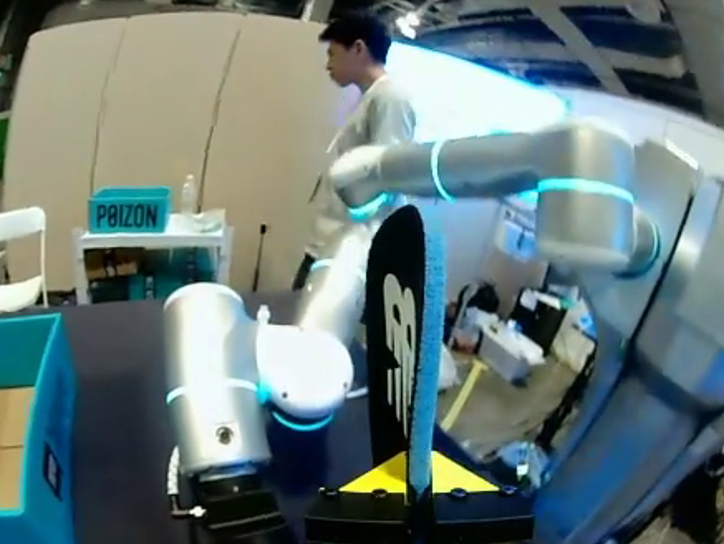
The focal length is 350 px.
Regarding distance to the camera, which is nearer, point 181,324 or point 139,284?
point 181,324

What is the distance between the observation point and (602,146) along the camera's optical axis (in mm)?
304

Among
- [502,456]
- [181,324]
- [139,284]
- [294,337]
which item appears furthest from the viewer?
[139,284]

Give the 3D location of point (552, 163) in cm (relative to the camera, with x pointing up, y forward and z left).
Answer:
(13.1, 34.4, -20.9)

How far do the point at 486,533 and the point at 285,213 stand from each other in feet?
6.85

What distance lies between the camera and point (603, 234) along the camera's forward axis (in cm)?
31.5

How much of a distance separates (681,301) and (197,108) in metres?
2.15

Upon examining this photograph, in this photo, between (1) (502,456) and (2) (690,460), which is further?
(1) (502,456)

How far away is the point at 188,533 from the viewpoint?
0.999 ft

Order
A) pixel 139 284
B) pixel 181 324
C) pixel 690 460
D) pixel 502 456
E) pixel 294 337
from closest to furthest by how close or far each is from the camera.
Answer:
pixel 181 324, pixel 294 337, pixel 690 460, pixel 502 456, pixel 139 284

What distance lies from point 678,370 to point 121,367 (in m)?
0.97

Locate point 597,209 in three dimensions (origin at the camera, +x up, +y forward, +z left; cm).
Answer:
(7.6, 31.4, -24.8)

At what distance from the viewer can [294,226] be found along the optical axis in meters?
2.10

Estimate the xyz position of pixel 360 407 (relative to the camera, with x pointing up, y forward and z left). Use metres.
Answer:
(-0.246, 0.612, 0.008)

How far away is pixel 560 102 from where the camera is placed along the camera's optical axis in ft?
4.93

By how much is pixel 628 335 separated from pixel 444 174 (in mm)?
437

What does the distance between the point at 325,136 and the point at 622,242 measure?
1896mm

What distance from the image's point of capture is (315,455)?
485 mm

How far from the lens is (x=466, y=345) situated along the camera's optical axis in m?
2.50

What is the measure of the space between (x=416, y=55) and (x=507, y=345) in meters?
1.95

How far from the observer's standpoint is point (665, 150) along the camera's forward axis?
0.42 meters

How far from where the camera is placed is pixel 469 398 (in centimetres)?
196.9

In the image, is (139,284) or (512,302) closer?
(139,284)
